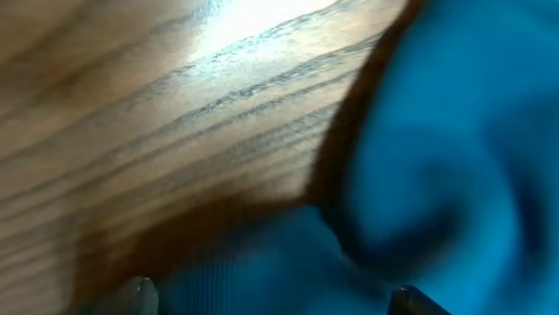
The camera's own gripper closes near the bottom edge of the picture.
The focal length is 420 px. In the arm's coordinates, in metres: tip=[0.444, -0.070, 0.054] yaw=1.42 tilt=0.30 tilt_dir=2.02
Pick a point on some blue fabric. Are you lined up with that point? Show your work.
Blue fabric: at (475, 202)
Spot straight below the gripper: (231, 197)
Gap right in the picture ≈ 0.084 m
Gap up in the picture ≈ 0.000 m
Picture right, in the arm's axes = (cos(yaw), sin(yaw)) = (cos(1.42), sin(1.42)) = (0.150, 0.989)
Picture up, in the arm's axes = (-sin(yaw), cos(yaw)) = (-0.989, 0.150)
Move = gap right × picture right + gap up × picture up = 0.084 × (0.150, 0.989) + 0.000 × (-0.989, 0.150) = (0.013, 0.083) m
Goal = tip + move = (0.444, -0.070) + (0.013, 0.083) = (0.457, 0.013) m
Distance to move = √(0.013² + 0.083²) = 0.084 m
Lined up (within 0.02 m)? 0.084 ≥ 0.02, so no
